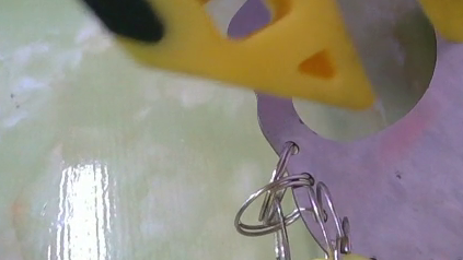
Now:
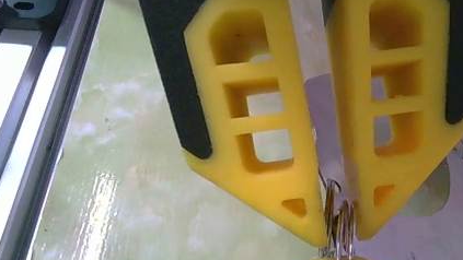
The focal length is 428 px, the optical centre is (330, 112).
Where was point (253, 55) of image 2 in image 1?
moved
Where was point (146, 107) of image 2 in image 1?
[62, 72]
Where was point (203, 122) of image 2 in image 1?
moved
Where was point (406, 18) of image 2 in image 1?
moved
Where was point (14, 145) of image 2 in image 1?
out of view
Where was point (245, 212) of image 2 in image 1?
[210, 179]
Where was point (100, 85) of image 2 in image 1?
out of view
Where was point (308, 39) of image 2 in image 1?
out of view
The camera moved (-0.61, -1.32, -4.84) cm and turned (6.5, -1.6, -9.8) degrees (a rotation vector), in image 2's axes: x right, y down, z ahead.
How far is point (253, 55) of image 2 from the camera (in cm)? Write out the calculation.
In image 1: it moved, so can't triangulate
Depth ≈ 9.1 cm
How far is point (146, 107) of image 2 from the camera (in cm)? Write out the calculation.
In image 1: (62, 72)
Lens distortion: small
Without the rotation = (62, 72) rotated by (-6.5, 1.6, 9.8) degrees = (87, 78)
Shift in x = 87 − 146 = -59 px
Pixels from centre = 87 − 330 = -243 px
Depth = (focal length × move right − pixels from centre × move ahead) / shift = (428 × (-0.61) − (-243) × (-4.84)) / (-59) = (-261.08 − 1176.12) / (-59) = -1437.2 / (-59) = 24.4 cm
